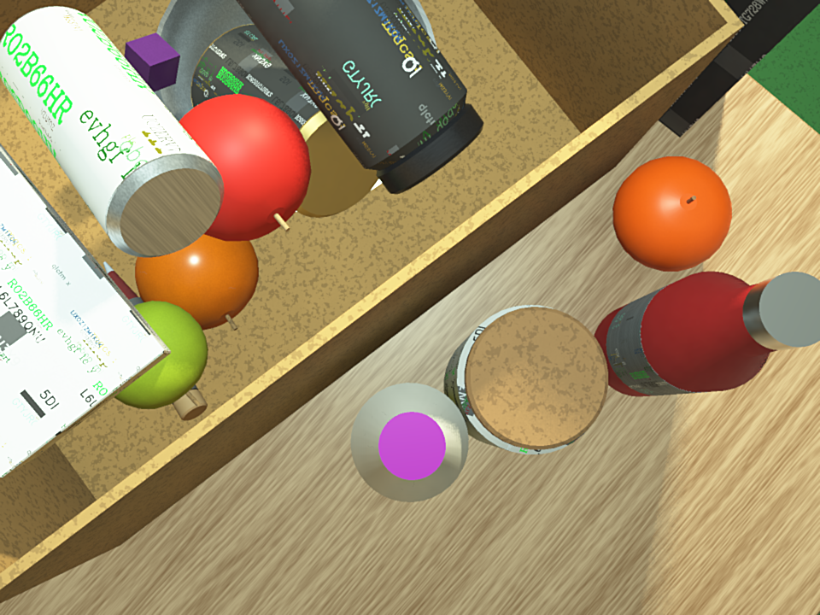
[INFO] sensor-to-block seen at (153, 61) distance: 513 millimetres
[INFO] camera depth of the bottle seen at (706, 332): 410 millimetres
[INFO] the jar seen at (373, 82) camera depth: 421 millimetres
[INFO] the surface at (330, 121)/the surface at (547, 253) closer to camera: the surface at (330, 121)
